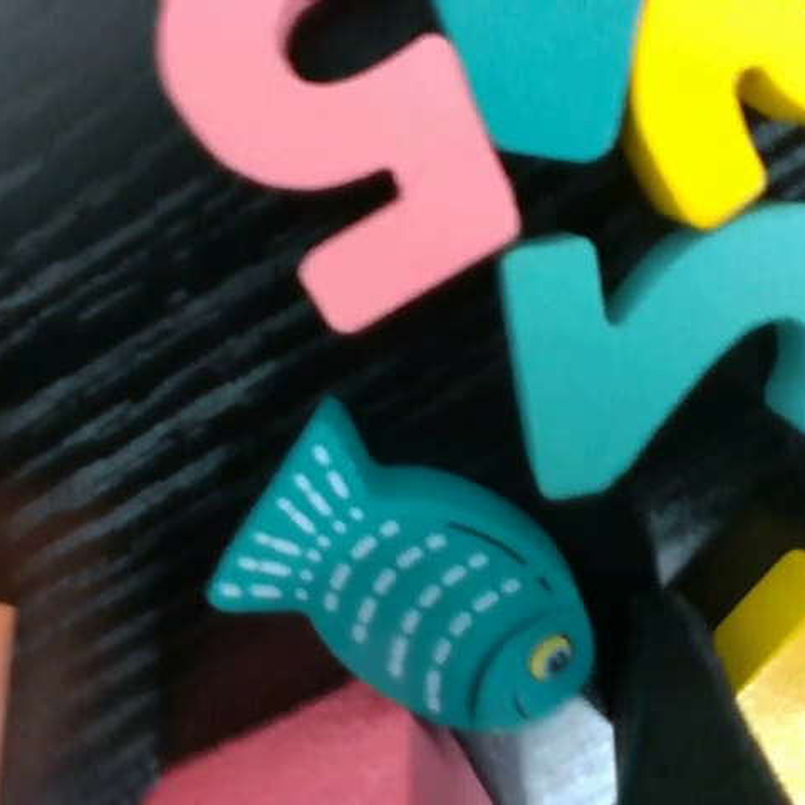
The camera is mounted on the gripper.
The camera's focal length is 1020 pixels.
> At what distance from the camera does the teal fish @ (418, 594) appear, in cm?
10.4cm
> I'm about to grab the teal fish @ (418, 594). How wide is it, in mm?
24mm
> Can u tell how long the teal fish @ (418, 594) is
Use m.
0.039m
